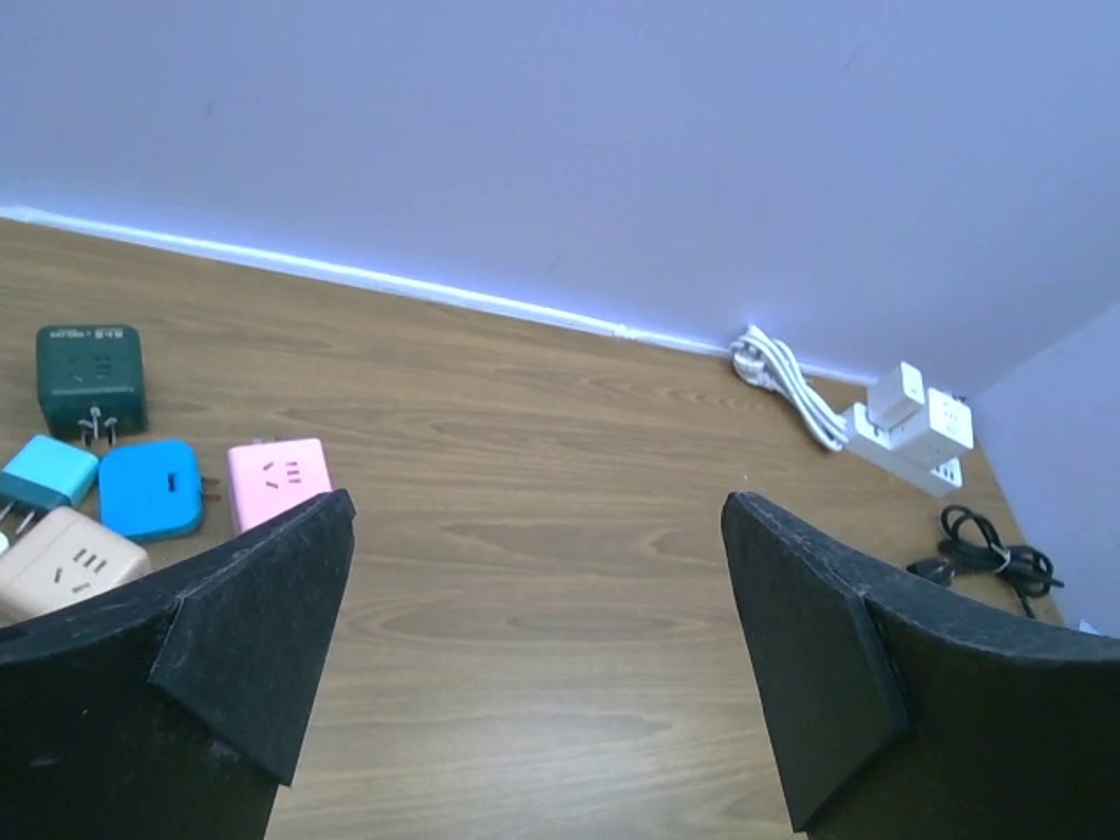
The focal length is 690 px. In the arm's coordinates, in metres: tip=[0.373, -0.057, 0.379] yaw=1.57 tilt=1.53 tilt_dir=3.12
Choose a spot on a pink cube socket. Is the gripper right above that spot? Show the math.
Pink cube socket: pixel (273, 476)
Going straight down, the gripper lands at: (325, 780)
Offset right in the picture ≈ -0.072 m
Offset up in the picture ≈ 0.164 m
Picture right, in the arm's axes = (cos(yaw), sin(yaw)) = (cos(1.57), sin(1.57)) = (0.001, 1.000)
Picture up, in the arm's axes = (-sin(yaw), cos(yaw)) = (-1.000, 0.001)
Move = offset right · picture right + offset up · picture up = -0.072 · (0.001, 1.000) + 0.164 · (-1.000, 0.001) = (-0.164, -0.072) m
Goal = tip + move = (0.373, -0.057) + (-0.164, -0.072) = (0.209, -0.129) m
Distance to move = √((-0.164)² + (-0.072)²) = 0.179 m
Lined up (within 0.02 m)? 0.179 ≥ 0.02, so no
